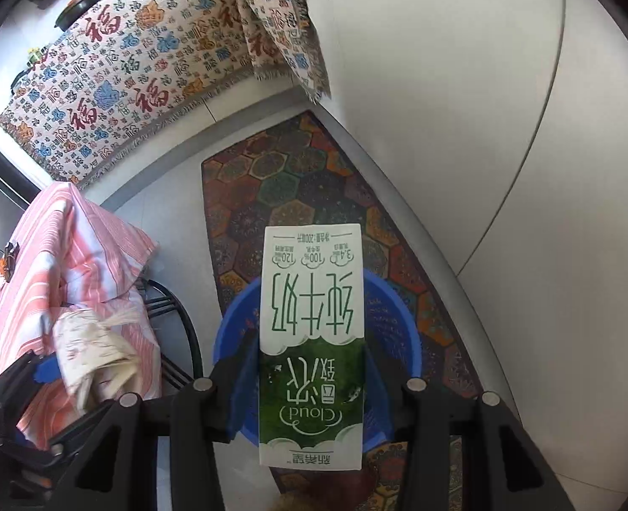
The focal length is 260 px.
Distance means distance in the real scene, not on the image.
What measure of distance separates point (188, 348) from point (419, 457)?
0.633 metres

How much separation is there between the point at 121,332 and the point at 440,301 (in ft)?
1.917

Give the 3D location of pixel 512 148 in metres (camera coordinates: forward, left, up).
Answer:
(0.168, -0.180, 0.099)

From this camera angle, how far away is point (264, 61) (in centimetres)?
61.1

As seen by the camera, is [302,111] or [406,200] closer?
[406,200]

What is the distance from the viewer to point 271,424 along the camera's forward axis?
9.6 centimetres

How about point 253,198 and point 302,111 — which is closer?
point 253,198

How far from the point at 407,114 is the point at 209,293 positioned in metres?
0.581

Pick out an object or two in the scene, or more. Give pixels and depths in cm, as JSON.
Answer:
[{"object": "patterned rug", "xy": [296, 193], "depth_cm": 67.7}, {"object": "milk carton", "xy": [312, 341], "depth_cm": 10.4}]

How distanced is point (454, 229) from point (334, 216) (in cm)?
32.2

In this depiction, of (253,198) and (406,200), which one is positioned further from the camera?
(253,198)

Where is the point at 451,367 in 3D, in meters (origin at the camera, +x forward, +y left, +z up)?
(0.413, -0.266, -0.213)

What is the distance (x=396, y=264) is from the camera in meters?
0.528

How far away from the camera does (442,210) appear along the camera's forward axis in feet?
1.158

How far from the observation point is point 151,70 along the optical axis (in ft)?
1.718

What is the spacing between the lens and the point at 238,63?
644mm

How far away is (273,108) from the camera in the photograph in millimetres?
862

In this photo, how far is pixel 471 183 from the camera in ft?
0.841
